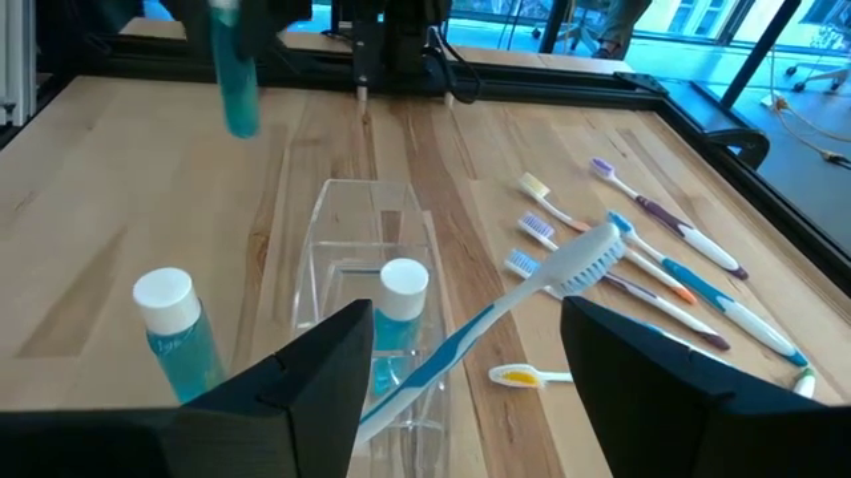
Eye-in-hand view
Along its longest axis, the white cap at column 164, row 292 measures 2.9 cm.
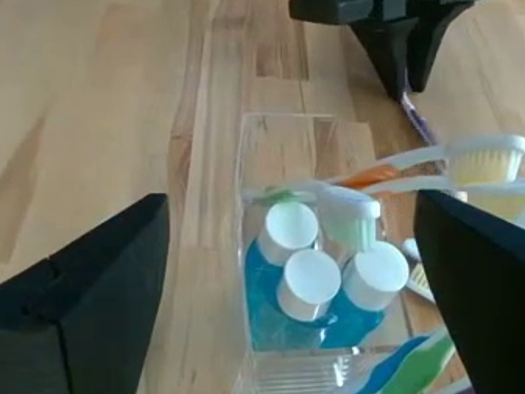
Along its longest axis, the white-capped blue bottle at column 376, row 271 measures 5.1 cm.
